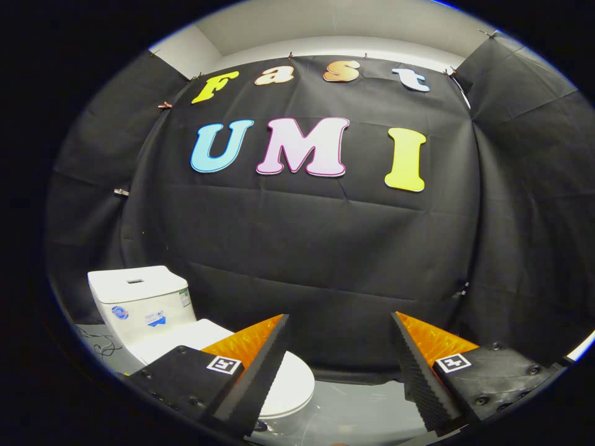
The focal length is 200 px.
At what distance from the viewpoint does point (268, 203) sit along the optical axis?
31.60 inches

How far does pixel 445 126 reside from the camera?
2.351 ft

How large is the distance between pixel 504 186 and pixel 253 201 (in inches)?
43.05

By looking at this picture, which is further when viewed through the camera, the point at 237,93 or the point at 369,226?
the point at 237,93

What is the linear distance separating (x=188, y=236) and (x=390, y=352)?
41.95 inches

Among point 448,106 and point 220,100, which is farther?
point 220,100

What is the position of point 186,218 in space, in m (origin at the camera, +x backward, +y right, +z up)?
(-0.888, -0.549, 0.028)

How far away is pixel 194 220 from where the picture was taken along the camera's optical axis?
2.865ft

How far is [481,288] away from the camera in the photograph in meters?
0.54

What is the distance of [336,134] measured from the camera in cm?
78.9

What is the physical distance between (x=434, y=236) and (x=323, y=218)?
446 millimetres

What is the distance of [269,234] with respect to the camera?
2.570 feet

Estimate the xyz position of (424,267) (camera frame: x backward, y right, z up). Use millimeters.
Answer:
(-648, 476, -198)

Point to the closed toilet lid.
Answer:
(287, 384)

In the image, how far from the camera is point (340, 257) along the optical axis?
0.72 meters

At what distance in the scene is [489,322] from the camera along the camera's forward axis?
0.43 metres

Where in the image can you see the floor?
[349, 409]

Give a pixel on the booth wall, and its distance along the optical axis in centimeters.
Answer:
[325,248], 73.2 centimeters

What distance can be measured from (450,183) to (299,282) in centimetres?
78.6

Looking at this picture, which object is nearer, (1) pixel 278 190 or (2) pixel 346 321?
(2) pixel 346 321
